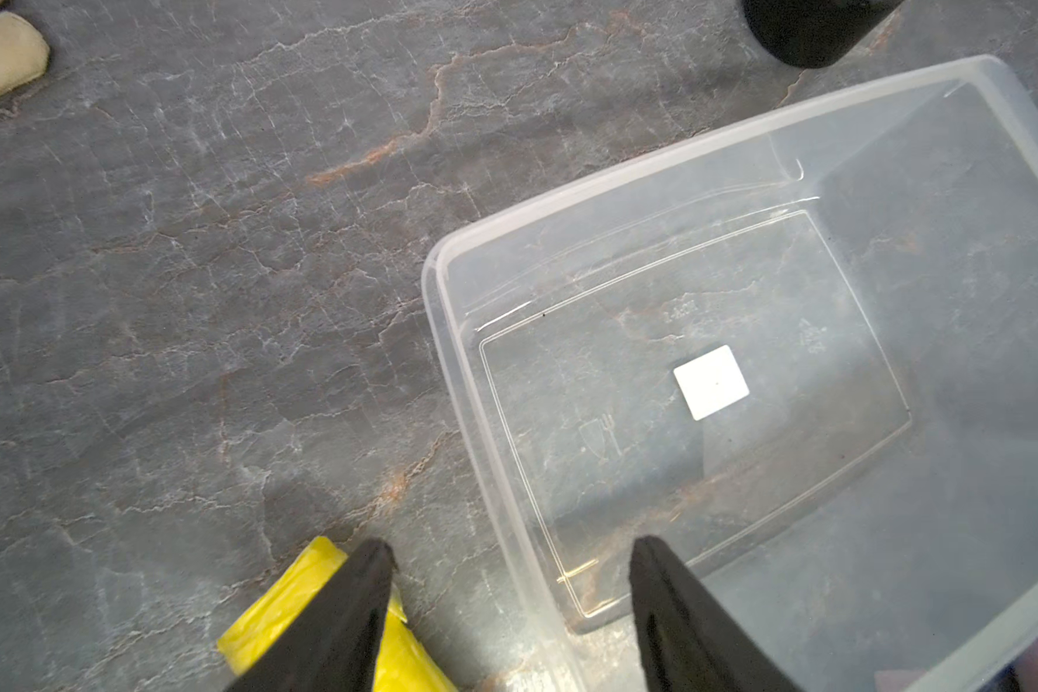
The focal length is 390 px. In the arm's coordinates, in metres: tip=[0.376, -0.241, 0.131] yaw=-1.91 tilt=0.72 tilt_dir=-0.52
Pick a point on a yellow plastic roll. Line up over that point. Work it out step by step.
Yellow plastic roll: at (408, 656)
Spot straight below the gripper: (469, 493)
Error right in the picture ≈ -0.026 m
Error up in the picture ≈ -0.054 m
Picture right, in the arm's axes = (cos(yaw), sin(yaw)) = (cos(-1.91), sin(-1.91)) = (-0.333, -0.943)
Picture up, in the arm's axes = (-sin(yaw), cos(yaw)) = (0.943, -0.333)
Move = error right × picture right + error up × picture up = -0.026 × (-0.333, -0.943) + (-0.054) × (0.943, -0.333) = (-0.042, 0.042) m
Goal = tip + move = (0.376, -0.241) + (-0.042, 0.042) = (0.334, -0.199) m
Distance to move = √((-0.042)² + 0.042²) = 0.059 m
Lined up before the move (within 0.02 m)? 0.059 ≥ 0.02, so no
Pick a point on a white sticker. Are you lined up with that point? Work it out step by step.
White sticker: at (712, 383)
Spot straight below the gripper: (469, 493)
Error right in the picture ≈ 0.145 m
Error up in the picture ≈ 0.055 m
Picture right, in the arm's axes = (cos(yaw), sin(yaw)) = (cos(-1.91), sin(-1.91)) = (-0.333, -0.943)
Picture up, in the arm's axes = (-sin(yaw), cos(yaw)) = (0.943, -0.333)
Move = error right × picture right + error up × picture up = 0.145 × (-0.333, -0.943) + 0.055 × (0.943, -0.333) = (0.004, -0.155) m
Goal = tip + move = (0.376, -0.241) + (0.004, -0.155) = (0.380, -0.396) m
Distance to move = √(0.004² + (-0.155)²) = 0.155 m
Lined up (within 0.02 m)? 0.155 ≥ 0.02, so no
